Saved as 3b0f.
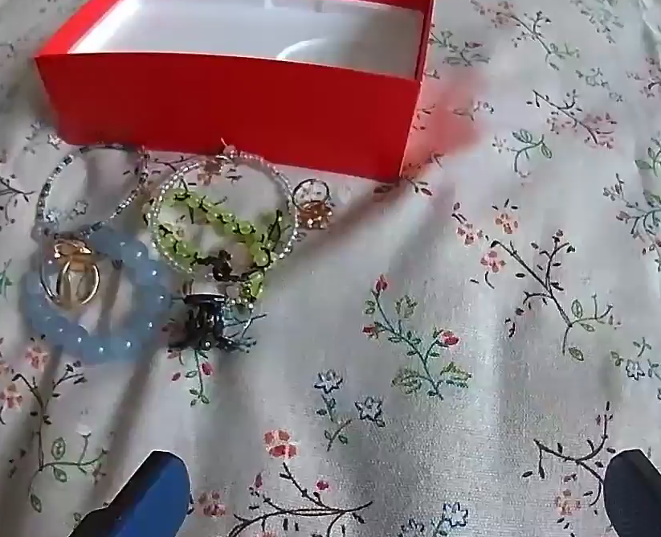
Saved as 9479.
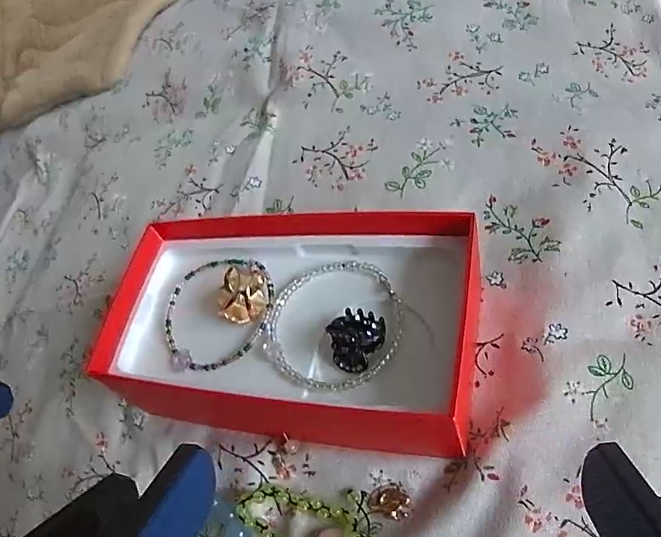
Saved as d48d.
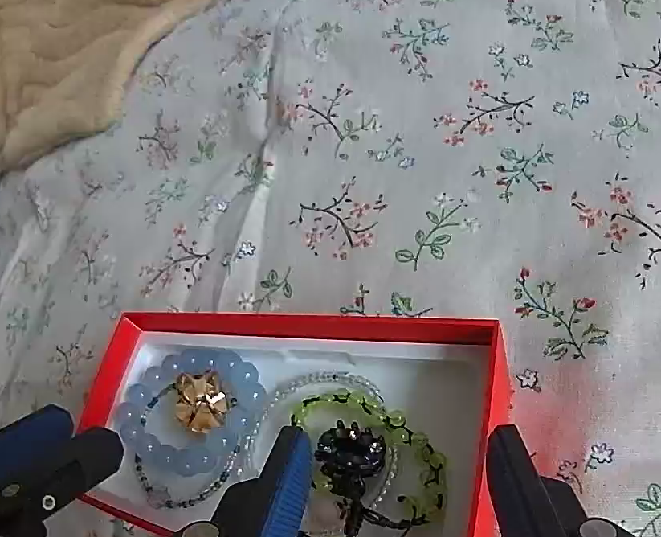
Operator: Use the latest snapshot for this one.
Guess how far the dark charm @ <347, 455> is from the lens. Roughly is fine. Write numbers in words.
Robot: Seventeen centimetres.
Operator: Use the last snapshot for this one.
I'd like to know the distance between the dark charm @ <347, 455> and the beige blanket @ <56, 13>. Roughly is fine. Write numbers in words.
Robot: Seventy-four centimetres.
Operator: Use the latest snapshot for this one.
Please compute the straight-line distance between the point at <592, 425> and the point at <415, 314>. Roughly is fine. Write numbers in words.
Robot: Ten centimetres.
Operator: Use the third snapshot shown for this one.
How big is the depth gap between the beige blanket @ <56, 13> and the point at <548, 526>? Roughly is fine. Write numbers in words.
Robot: Fifty-one centimetres.
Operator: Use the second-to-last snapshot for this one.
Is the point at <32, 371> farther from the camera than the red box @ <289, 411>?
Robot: Yep.
